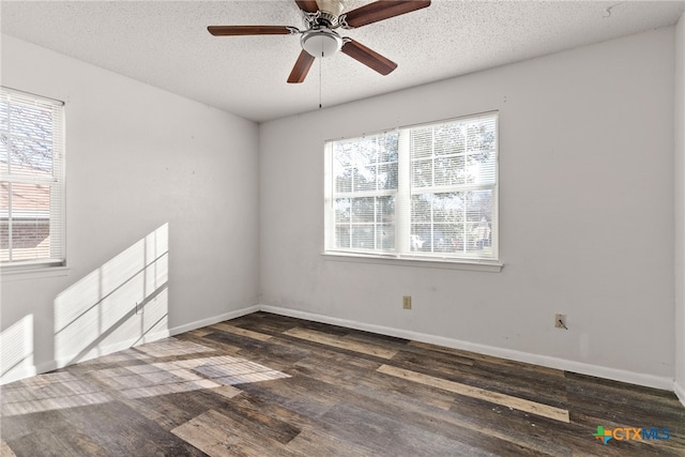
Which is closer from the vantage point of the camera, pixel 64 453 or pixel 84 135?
pixel 64 453

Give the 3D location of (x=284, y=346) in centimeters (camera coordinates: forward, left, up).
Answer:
(333, 58, -117)

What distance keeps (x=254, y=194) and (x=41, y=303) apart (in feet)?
8.31

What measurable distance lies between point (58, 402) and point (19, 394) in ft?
1.27

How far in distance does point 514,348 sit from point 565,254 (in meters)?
0.93

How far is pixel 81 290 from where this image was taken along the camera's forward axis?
2.95 metres

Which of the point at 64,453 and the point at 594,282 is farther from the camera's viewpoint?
the point at 594,282

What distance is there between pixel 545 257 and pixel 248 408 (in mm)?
2597

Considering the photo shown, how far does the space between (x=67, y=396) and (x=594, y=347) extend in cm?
394

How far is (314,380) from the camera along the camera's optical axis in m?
2.59

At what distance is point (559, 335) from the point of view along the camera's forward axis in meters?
2.78

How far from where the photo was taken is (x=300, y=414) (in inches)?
83.7

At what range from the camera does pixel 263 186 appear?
4688 mm

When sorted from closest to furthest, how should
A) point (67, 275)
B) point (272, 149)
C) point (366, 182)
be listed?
point (67, 275), point (366, 182), point (272, 149)

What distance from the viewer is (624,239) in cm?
256

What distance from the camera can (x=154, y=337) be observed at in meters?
3.49

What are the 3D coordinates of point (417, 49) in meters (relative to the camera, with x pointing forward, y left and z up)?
(2.72, -0.61, 1.45)

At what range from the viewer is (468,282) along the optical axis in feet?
10.4

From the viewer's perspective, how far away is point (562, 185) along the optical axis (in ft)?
9.09

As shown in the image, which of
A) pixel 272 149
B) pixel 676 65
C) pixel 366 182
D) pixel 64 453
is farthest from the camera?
pixel 272 149

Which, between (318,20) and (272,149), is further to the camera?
(272,149)

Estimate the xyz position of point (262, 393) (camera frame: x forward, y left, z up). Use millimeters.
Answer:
(2396, 571, -1179)

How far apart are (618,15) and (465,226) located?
1.85 metres
